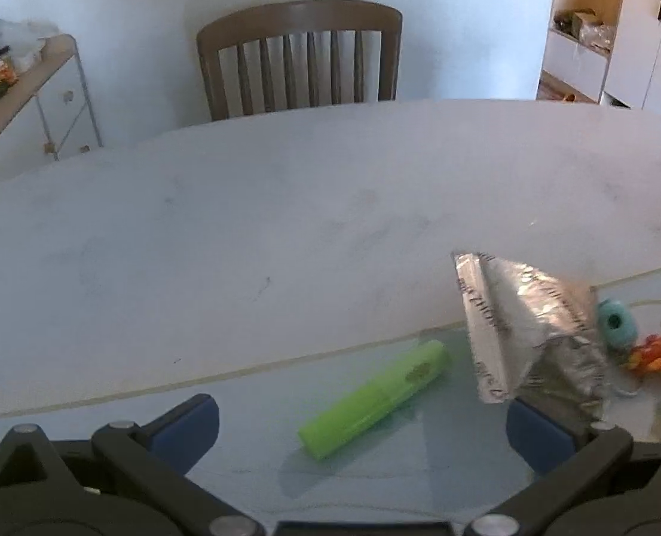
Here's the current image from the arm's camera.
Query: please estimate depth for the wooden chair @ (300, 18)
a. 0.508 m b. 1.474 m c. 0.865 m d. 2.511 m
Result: c. 0.865 m
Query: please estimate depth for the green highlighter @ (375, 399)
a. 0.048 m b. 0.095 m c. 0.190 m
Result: c. 0.190 m
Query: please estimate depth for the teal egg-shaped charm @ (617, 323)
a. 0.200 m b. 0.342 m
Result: a. 0.200 m
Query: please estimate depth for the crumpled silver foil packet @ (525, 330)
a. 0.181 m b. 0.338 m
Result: a. 0.181 m
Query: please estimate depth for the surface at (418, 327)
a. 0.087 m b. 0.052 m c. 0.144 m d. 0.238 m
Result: d. 0.238 m
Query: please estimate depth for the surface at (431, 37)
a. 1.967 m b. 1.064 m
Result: b. 1.064 m
